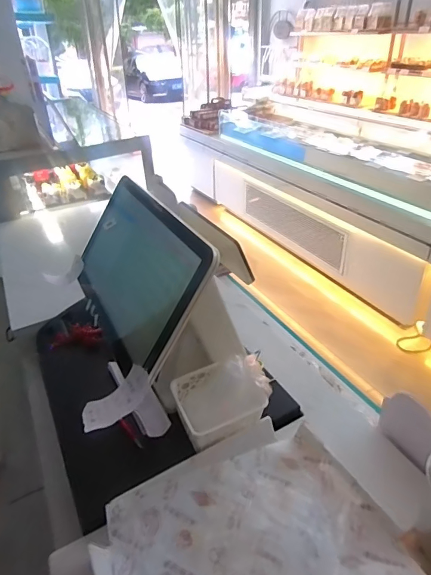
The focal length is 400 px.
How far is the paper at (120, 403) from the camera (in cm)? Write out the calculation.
Opposite edges: (83, 429), (148, 376)
True span ≈ 11.9 cm
Span in the image = √((148 − 83)² + (429 − 376)²) = 84 px
Depth = focal length × true span / span in the image = 400 × 11.9 / 84 = 56.7 cm
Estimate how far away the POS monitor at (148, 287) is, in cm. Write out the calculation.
Opposite edges: (190, 229), (117, 361)
True span ≈ 26.2 cm
Span in the image = √((190 − 117)² + (361 − 229)²) = 151 px
Depth = focal length × true span / span in the image = 400 × 26.2 / 151 = 69.4 cm
